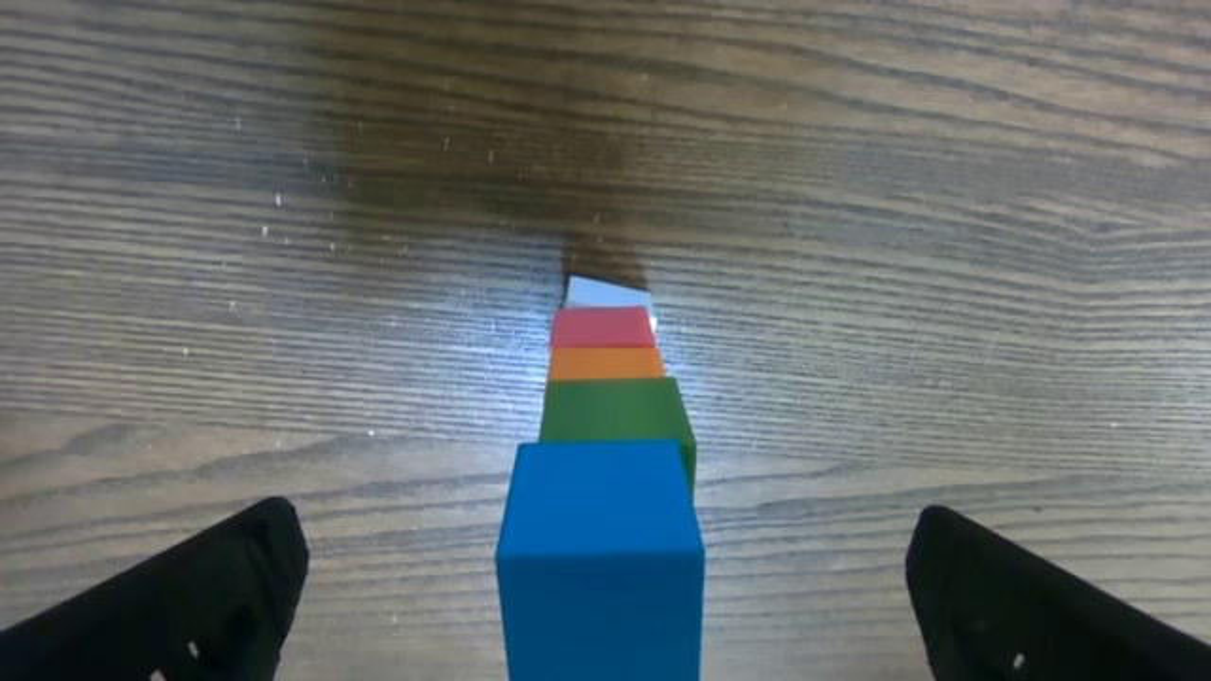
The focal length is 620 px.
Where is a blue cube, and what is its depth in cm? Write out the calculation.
Position in the image: (598, 549)
Edge pixels: (496, 560), (702, 560)
Span in the image = 702 - 496 = 206 px
Actual span ~ 2.8 cm
Distance from the camera = focal length * actual span / span in the image = 620 * 2.8 / 206 = 8.4 cm
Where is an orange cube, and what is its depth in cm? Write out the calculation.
Position in the image: (578, 362)
Edge pixels: (551, 365), (660, 362)
Span in the image = sqrt((660 - 551)**2 + (365 - 362)**2) = 109 px
Actual span ~ 2.4 cm
Distance from the camera = focal length * actual span / span in the image = 620 * 2.4 / 109 = 13.7 cm
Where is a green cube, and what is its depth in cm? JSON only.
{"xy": [595, 409], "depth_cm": 11.6}
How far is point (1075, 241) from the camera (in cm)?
19.5
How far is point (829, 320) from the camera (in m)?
0.202
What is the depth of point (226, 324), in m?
0.197
